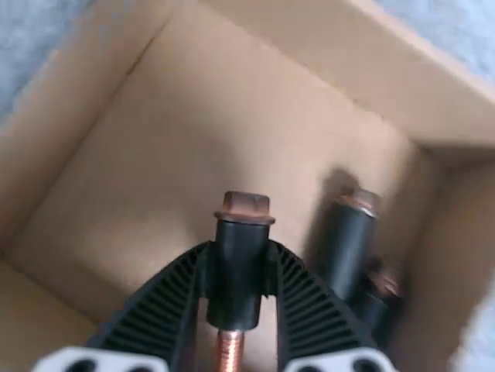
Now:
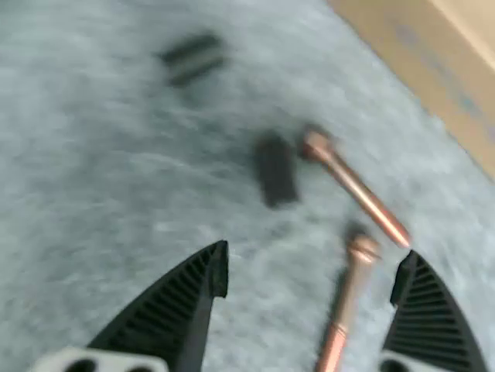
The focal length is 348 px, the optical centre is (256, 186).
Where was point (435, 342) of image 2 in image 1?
on the gripper
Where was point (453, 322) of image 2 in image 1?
on the gripper
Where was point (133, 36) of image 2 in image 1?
out of view
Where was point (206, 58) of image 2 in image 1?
out of view
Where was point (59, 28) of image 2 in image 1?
out of view
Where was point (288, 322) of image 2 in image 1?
out of view
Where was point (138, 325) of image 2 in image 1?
on the gripper
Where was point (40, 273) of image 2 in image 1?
out of view
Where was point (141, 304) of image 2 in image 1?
on the gripper
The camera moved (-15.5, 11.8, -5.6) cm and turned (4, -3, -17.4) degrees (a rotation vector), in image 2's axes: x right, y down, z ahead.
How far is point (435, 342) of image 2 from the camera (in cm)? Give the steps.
In image 1: it moves with the camera, so can't triangulate
Estimated depth: about 7.9 cm
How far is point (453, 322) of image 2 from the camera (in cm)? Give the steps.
In image 1: it moves with the camera, so can't triangulate
Estimated depth: about 8.4 cm
